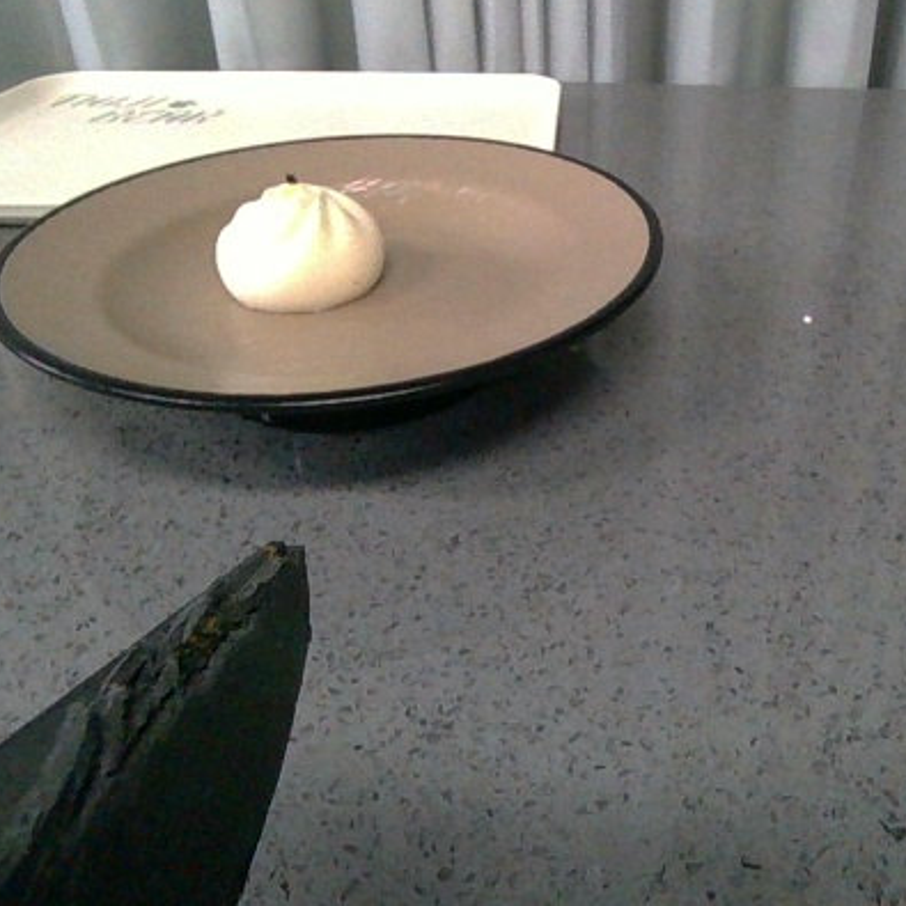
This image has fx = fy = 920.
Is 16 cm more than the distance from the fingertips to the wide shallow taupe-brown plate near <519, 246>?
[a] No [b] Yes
a
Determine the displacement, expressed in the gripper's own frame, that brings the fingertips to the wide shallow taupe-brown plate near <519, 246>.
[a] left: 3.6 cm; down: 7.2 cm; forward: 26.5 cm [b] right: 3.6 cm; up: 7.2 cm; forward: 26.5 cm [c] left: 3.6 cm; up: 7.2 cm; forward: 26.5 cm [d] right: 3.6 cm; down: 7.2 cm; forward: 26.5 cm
a
